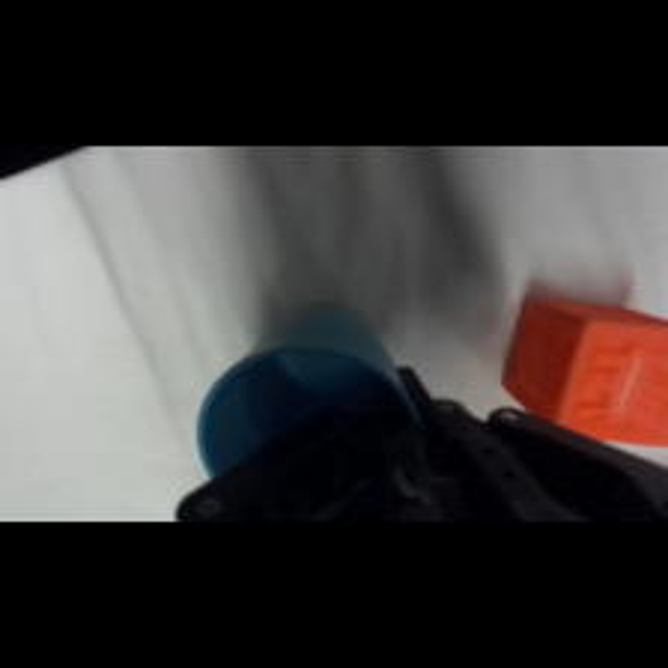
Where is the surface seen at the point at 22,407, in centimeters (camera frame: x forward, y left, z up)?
(22.3, 19.3, -4.3)

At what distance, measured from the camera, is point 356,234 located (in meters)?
0.189

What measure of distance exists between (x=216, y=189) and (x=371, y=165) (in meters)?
0.080

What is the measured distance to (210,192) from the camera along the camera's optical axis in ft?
0.607

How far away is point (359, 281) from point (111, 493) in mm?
215

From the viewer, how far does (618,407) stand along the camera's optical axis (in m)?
0.158

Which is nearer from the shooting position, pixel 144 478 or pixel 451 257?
pixel 451 257

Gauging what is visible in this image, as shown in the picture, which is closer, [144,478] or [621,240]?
[621,240]

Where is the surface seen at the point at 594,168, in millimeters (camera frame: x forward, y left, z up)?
(178, -128, 84)

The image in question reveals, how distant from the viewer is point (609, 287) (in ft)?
0.637

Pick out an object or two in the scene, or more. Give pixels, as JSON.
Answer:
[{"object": "cup", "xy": [299, 392]}]

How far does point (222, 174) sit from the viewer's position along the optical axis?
0.182m

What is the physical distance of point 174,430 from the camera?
0.225 metres

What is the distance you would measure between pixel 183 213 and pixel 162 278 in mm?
38

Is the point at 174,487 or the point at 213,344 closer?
the point at 213,344

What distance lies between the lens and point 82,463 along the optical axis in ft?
0.767

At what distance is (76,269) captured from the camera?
19.8 centimetres

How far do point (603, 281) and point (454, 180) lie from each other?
0.098 m
